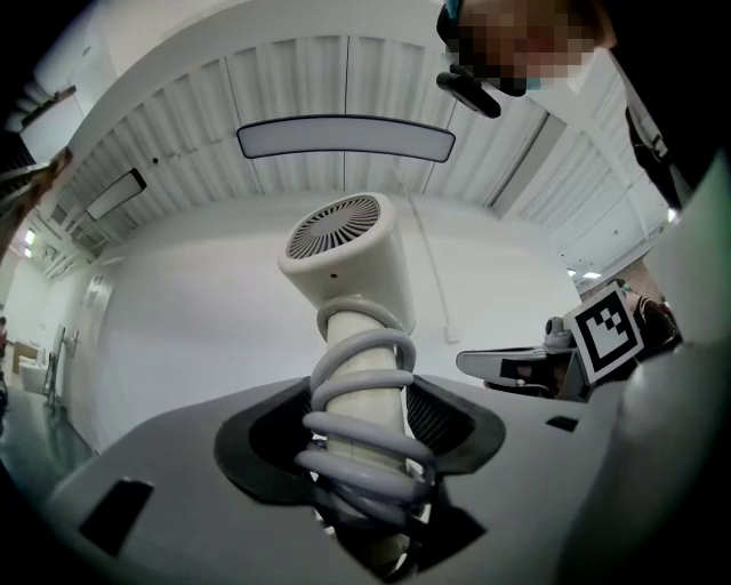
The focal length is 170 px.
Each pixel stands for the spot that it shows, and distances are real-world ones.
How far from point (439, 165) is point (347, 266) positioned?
4.992ft

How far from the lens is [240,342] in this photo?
0.689 m

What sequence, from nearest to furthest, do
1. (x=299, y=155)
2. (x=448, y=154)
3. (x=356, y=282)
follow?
(x=356, y=282) < (x=448, y=154) < (x=299, y=155)

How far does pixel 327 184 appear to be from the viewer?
1234 mm

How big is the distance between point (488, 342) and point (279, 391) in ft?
3.542

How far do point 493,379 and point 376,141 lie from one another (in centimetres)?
100.8

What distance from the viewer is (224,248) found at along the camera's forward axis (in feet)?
2.876

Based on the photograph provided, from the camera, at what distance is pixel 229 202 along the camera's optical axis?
1.066 meters

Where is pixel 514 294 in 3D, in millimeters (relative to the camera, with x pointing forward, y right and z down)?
(994, 1049, 8)

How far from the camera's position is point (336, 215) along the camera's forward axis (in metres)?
0.113

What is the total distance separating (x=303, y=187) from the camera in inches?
48.31

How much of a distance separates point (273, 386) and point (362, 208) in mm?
123

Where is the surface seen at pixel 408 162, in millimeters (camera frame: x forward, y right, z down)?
(1108, 326, -989)

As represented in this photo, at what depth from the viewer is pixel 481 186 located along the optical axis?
1243mm

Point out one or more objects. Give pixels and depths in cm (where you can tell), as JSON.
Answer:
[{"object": "hair dryer", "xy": [342, 257], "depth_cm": 9.4}, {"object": "grey cord", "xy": [369, 440]}]

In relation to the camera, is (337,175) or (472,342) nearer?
(472,342)

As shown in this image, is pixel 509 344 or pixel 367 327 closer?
pixel 367 327

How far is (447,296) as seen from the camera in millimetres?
940
